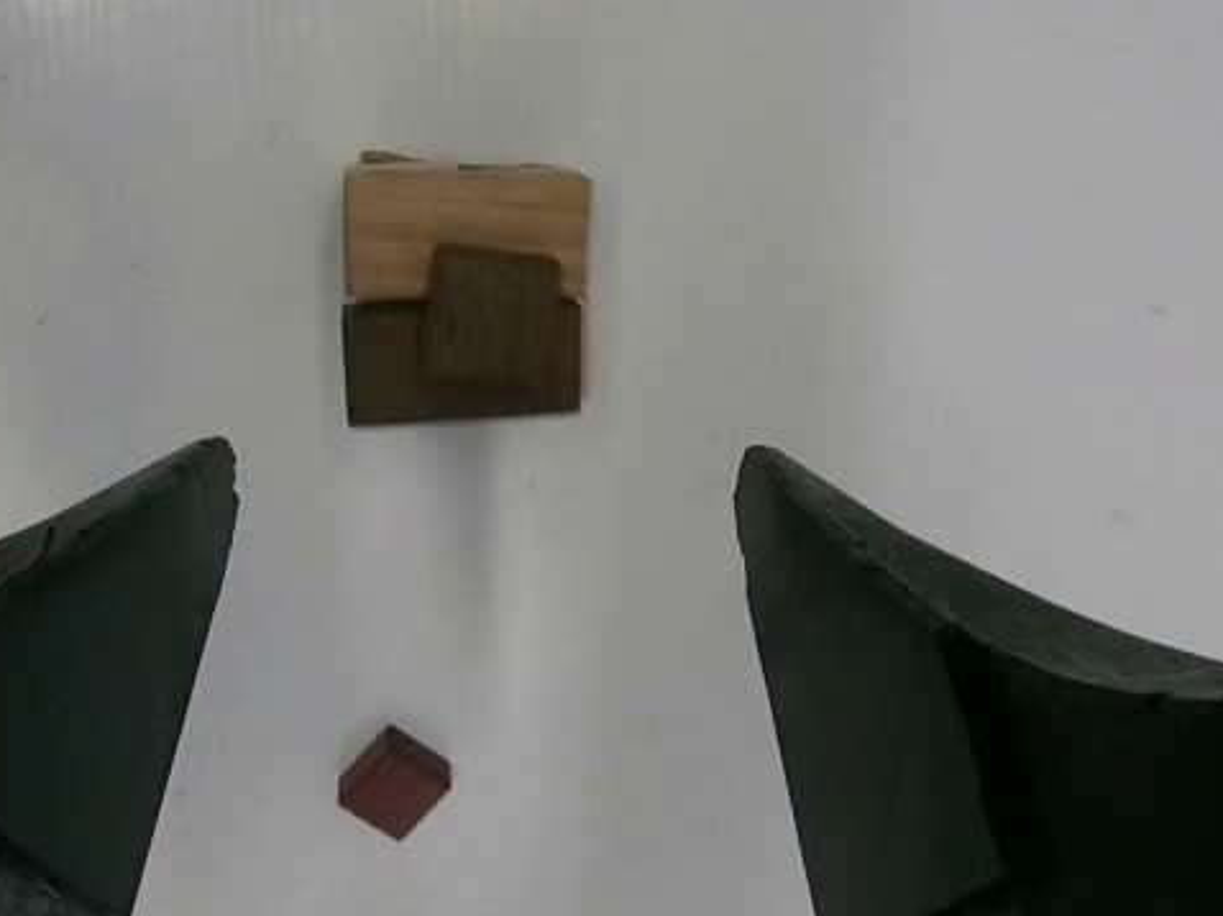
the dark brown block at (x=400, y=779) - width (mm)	31
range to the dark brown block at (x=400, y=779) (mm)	354
